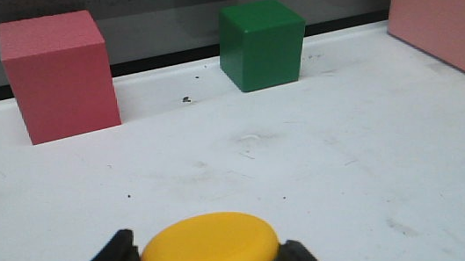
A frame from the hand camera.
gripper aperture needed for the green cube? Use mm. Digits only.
64
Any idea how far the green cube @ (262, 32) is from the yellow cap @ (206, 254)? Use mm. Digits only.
232
